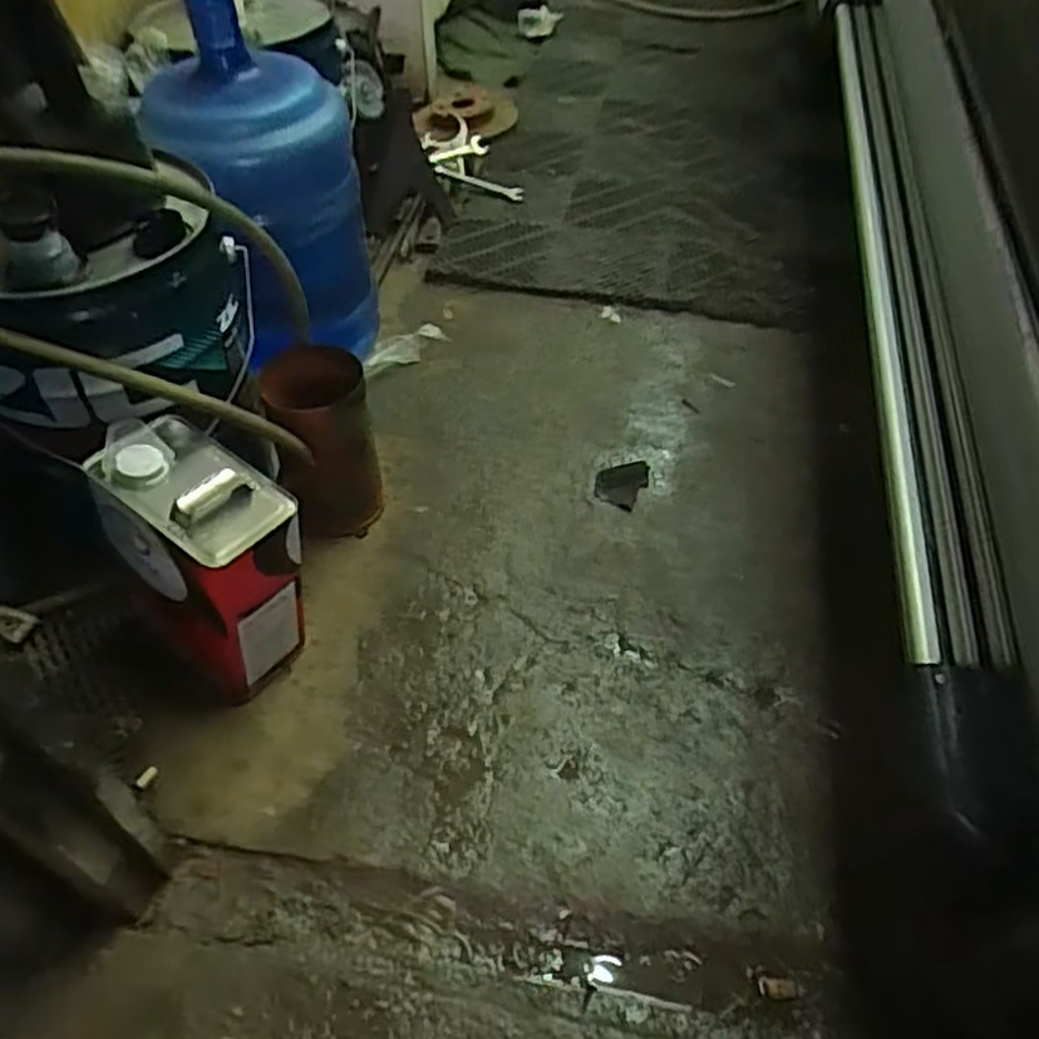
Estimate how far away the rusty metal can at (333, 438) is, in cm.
96.8
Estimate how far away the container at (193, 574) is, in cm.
82.2
